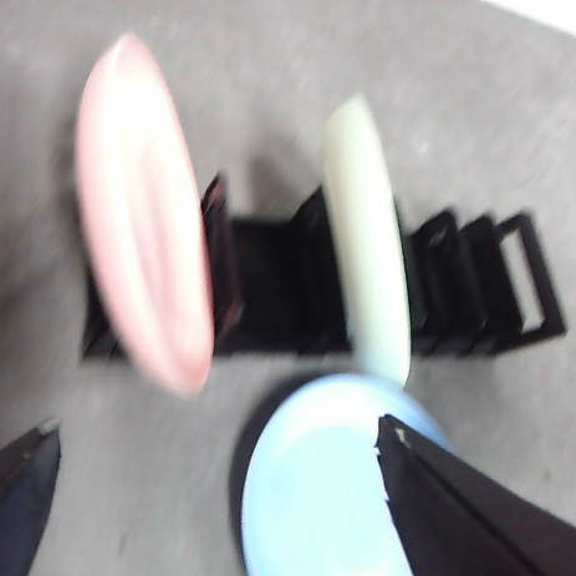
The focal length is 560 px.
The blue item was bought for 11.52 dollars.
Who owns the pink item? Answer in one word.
Unknown
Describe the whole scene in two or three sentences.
A black rack sits on a grey surface, holding a pink plate and a pale green plate upright. A light blue plate is in front of the rack, next to one of the dark gripper fingers. The picture is slightly blurry.
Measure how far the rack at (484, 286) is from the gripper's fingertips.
438 mm
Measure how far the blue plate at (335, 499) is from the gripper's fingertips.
330 mm
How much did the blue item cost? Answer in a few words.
11.52 dollars
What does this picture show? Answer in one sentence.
It shows a gripper's view of a black rack with a pink plate and a pale green plate standing in it, and a light blue plate nearby.
